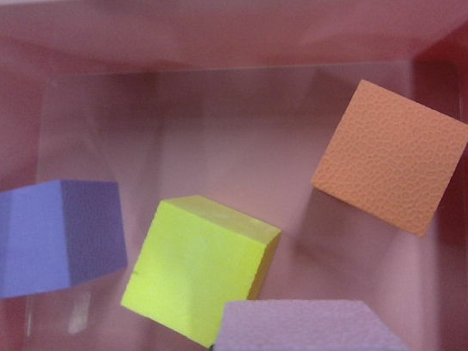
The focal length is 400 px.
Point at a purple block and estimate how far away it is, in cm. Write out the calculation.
Pixel: (58, 239)
Edges: (47, 182), (60, 288)
Apparent size = √((60 − 47)² + (288 − 182)²) = 107 px
True size ≈ 6.0 cm
Depth = focal length × true size ÷ apparent size = 400 × 6.0 ÷ 107 = 22.4 cm
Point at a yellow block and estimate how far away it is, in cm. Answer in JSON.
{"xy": [205, 255], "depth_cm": 20.4}
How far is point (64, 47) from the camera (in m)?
0.26
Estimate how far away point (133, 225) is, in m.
0.28
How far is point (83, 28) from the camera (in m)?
0.23
